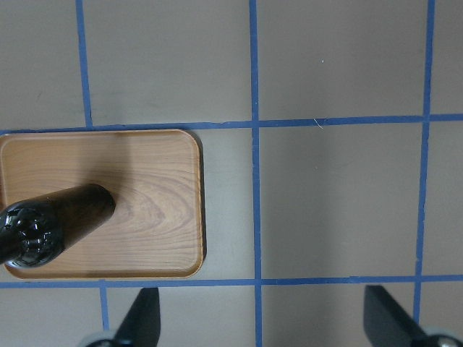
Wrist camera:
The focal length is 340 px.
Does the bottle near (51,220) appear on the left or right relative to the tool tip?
left
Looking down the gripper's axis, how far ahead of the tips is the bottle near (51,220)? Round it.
19 centimeters
